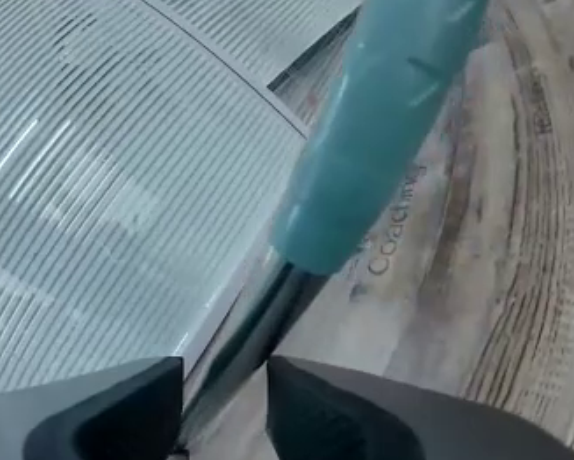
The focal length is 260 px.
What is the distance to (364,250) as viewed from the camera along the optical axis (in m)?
0.442

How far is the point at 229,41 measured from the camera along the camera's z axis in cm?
66.9

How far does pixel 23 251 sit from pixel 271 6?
104.9 centimetres

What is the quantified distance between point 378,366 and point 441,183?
0.281m

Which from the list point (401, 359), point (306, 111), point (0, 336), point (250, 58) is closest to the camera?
point (401, 359)

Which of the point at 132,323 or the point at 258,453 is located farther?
the point at 132,323

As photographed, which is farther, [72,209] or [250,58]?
[250,58]

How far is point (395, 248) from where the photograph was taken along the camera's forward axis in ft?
1.306

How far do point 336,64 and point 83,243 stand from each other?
100.2 centimetres

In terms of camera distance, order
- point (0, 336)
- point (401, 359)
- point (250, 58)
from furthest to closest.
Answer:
point (250, 58) → point (0, 336) → point (401, 359)

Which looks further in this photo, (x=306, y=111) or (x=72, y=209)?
(x=306, y=111)

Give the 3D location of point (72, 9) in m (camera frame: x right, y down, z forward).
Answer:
(-0.522, -0.589, 0.422)

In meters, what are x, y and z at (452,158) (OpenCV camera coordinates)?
(0.270, -0.112, 0.405)

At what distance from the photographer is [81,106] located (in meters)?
0.466

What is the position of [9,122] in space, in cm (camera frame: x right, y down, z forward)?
(-61.0, -25.2, 36.9)

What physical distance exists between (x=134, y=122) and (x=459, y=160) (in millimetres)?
665

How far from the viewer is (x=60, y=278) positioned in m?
0.447

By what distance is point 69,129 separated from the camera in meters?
0.454

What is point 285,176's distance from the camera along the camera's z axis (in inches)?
29.90

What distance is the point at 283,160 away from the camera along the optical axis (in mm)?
759

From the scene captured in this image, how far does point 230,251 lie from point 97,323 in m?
0.372

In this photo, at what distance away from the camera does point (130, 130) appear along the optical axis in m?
0.533

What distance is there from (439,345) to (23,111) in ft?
2.837
